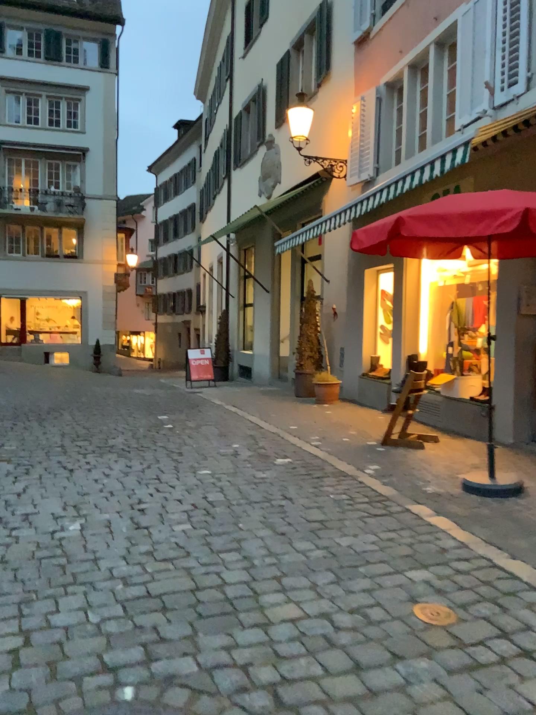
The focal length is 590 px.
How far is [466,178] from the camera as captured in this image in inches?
167

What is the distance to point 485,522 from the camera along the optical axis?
12.2 ft

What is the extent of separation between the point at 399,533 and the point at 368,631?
3.93ft

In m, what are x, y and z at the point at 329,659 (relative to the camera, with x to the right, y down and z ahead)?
(0.23, 1.16, 2.21)

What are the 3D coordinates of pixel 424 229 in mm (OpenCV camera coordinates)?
(1006, -770, 3781)

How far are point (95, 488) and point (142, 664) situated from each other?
7.76ft

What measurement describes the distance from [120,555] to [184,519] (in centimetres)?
68

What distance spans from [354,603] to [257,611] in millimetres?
452

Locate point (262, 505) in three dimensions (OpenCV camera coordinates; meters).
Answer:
(-0.03, 1.07, 4.06)

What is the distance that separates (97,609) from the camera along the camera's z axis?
2502 millimetres

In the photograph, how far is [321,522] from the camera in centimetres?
374

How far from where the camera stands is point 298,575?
292 cm

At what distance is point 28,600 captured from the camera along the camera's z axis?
2568 mm

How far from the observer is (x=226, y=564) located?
9.92 feet

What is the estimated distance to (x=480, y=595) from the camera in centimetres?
279

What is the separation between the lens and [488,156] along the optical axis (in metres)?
4.06
